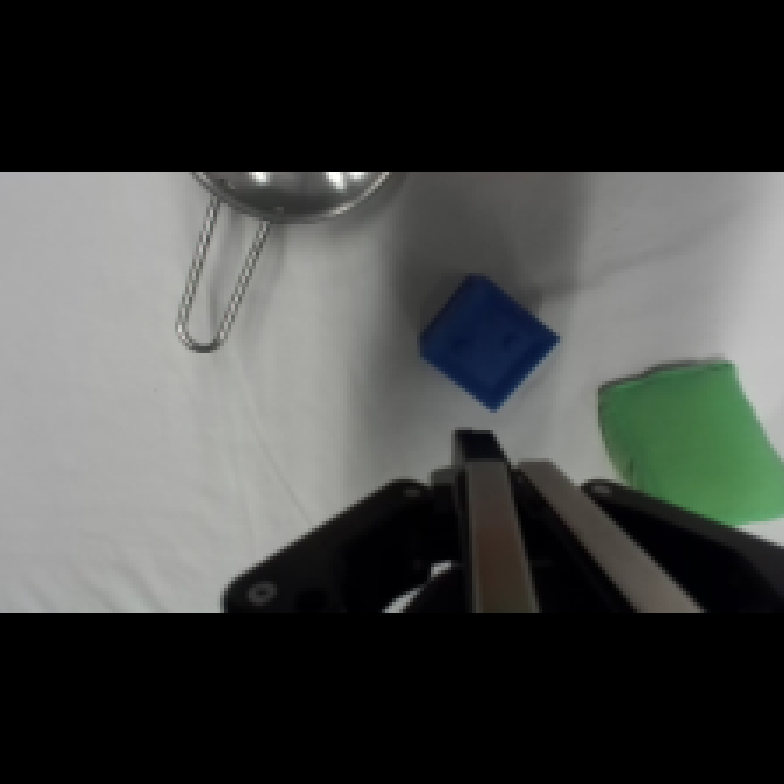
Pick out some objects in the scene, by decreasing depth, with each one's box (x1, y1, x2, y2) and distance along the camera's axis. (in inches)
- green cloth: [602, 364, 784, 525]; 10.2 in
- blue cube: [420, 276, 560, 410]; 9.1 in

